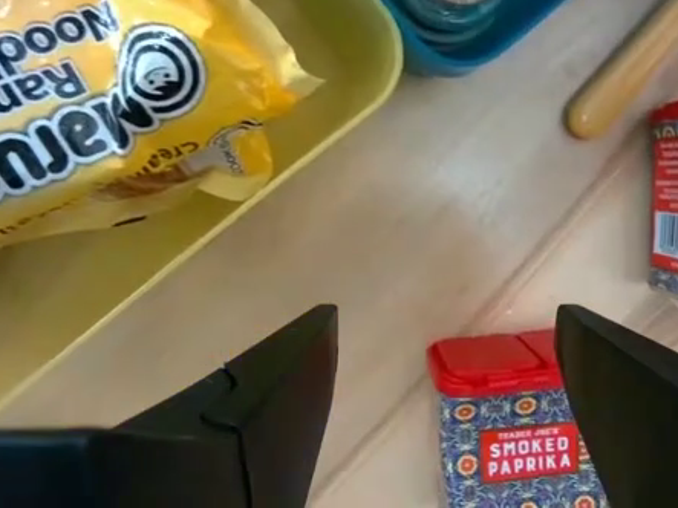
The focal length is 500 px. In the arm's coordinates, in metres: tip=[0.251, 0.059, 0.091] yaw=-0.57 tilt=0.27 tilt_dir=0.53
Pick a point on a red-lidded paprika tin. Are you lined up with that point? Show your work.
Red-lidded paprika tin: pixel (508, 418)
Spot straight below the gripper: (399, 255)
Gap right in the picture ≈ 0.036 m
Gap up in the picture ≈ -0.056 m
Picture right, in the arm's axes = (cos(yaw), sin(yaw)) = (cos(-0.57), sin(-0.57)) = (0.842, -0.540)
Picture up, in the arm's axes = (-sin(yaw), cos(yaw)) = (0.540, 0.842)
Move = gap right × picture right + gap up × picture up = 0.036 × (0.842, -0.540) + (-0.056) × (0.540, 0.842) = (0.000, -0.067) m
New position = tip + move = (0.251, 0.059) + (0.000, -0.067) = (0.251, -0.008) m
Length of the move = √(0.000² + (-0.067)²) = 0.067 m
Lined up (within 0.02 m)? 0.067 ≥ 0.02, so no
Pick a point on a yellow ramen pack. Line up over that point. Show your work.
Yellow ramen pack: pixel (66, 95)
Spot straight below the gripper: (399, 255)
Gap right in the picture ≈ -0.090 m
Gap up in the picture ≈ 0.053 m
Picture right, in the arm's axes = (cos(yaw), sin(yaw)) = (cos(-0.57), sin(-0.57)) = (0.842, -0.540)
Picture up, in the arm's axes = (-sin(yaw), cos(yaw)) = (0.540, 0.842)
Move = gap right × picture right + gap up × picture up = -0.090 × (0.842, -0.540) + 0.053 × (0.540, 0.842) = (-0.047, 0.093) m
New position = tip + move = (0.251, 0.059) + (-0.047, 0.093) = (0.204, 0.152) m
Length of the move = √((-0.047)² + 0.093²) = 0.104 m
Lined up before the move (within 0.02 m)? 0.104 ≥ 0.02, so no
